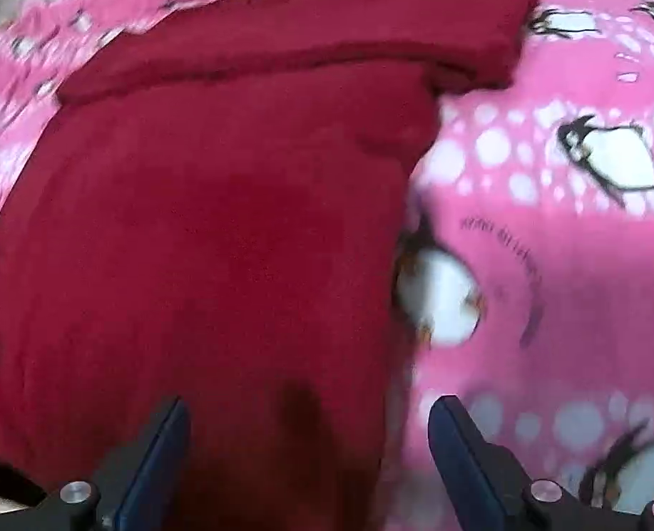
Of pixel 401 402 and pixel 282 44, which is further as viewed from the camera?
pixel 282 44

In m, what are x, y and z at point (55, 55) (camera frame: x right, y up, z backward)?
(-0.422, 0.343, -0.545)

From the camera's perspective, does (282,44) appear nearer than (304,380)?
No

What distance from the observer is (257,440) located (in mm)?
153

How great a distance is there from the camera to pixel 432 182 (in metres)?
0.185

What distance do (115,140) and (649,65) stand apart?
35.1 cm

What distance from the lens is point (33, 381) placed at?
212mm

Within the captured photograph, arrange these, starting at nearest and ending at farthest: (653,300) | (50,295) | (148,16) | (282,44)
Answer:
(653,300) < (50,295) < (282,44) < (148,16)

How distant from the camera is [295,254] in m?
0.175

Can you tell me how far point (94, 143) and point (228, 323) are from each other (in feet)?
0.683

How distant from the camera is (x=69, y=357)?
7.98 inches

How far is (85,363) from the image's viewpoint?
0.646ft

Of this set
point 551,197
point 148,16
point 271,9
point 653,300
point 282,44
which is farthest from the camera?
point 148,16

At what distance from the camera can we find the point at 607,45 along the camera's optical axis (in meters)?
0.207

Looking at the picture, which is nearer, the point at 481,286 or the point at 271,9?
the point at 481,286

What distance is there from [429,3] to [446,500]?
265mm

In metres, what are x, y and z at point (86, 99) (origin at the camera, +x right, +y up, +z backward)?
(-0.222, 0.160, -0.348)

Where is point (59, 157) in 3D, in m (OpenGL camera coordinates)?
(-0.214, 0.091, -0.301)

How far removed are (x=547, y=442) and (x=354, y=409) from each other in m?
0.068

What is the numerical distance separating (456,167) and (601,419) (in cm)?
12.0

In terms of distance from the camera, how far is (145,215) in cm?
21.8

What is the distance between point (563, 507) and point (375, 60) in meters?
0.214

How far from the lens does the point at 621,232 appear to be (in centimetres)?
15.0
